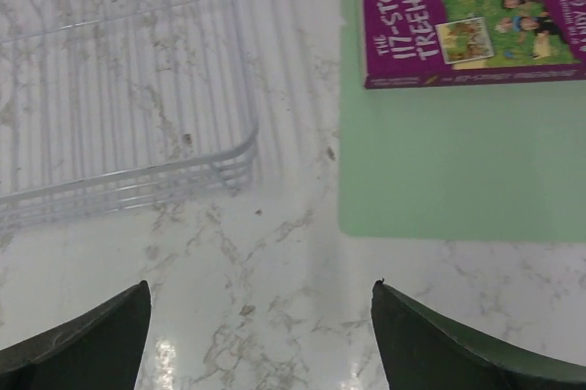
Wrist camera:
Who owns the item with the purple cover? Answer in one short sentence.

The photo can't tell us who owns it.

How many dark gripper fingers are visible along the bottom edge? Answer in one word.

Two

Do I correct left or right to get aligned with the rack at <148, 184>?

Left

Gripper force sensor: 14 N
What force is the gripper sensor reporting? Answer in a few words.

14 N

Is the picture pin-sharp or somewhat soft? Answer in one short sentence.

The picture is somewhat soft and slightly blurry.

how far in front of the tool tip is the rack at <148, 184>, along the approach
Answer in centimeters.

18.4 centimeters

